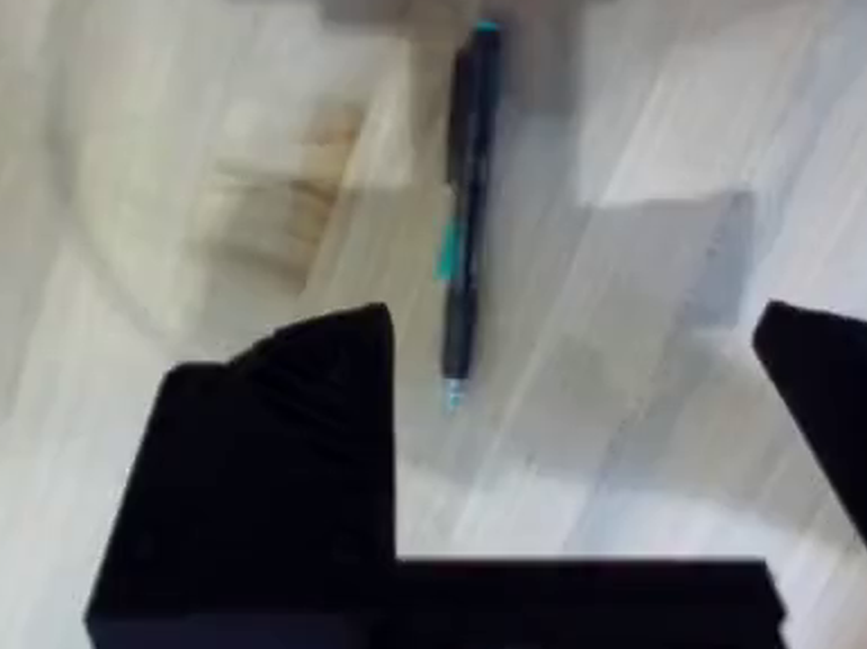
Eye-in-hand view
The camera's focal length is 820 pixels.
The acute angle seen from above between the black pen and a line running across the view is 86 deg.
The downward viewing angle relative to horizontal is 71 deg.
